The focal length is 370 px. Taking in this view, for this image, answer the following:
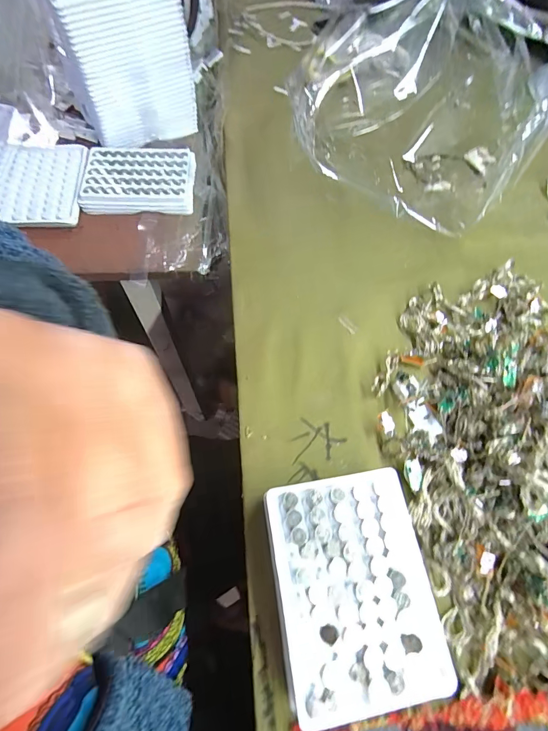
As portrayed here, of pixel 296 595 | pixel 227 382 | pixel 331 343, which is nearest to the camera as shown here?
pixel 296 595

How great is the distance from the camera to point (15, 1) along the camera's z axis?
54.9 centimetres

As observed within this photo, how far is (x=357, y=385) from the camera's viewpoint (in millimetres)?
325

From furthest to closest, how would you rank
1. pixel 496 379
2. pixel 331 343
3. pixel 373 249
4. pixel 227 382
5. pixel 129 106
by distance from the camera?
pixel 227 382 > pixel 129 106 > pixel 373 249 > pixel 331 343 > pixel 496 379

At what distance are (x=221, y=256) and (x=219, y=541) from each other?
14.64 inches

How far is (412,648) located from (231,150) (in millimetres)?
493

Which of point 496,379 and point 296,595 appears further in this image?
point 496,379

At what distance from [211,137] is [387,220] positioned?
272 mm

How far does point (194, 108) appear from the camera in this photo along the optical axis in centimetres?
50.2

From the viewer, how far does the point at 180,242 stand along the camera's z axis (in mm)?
449

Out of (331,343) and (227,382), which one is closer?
(331,343)

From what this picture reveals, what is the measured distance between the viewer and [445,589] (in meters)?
0.25

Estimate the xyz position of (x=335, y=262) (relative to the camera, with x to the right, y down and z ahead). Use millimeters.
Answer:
(67, -111, 401)

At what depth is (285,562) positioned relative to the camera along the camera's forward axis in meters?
0.24

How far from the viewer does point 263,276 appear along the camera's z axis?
0.40 m

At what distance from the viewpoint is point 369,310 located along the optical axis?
0.36m

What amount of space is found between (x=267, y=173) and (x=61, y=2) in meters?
0.24

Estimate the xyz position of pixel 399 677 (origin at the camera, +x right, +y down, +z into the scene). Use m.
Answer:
(0.073, 0.180, 0.208)

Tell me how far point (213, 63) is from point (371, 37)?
31.6cm

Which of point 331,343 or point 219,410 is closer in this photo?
point 331,343

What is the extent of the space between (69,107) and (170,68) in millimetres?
182

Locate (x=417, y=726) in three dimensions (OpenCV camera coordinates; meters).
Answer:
(0.086, 0.216, 0.215)

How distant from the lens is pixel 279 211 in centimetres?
42.9
